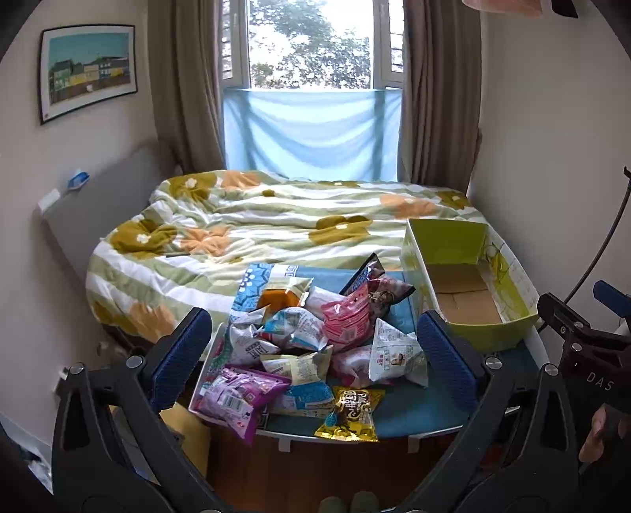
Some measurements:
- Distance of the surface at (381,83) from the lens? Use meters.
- 1.272 meters
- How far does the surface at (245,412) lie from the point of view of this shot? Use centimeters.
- 24.3 centimeters
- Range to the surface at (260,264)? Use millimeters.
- 612 millimeters
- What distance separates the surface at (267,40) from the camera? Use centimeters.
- 115.6 centimeters
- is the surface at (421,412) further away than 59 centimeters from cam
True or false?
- false
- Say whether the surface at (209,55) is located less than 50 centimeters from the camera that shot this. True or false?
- false
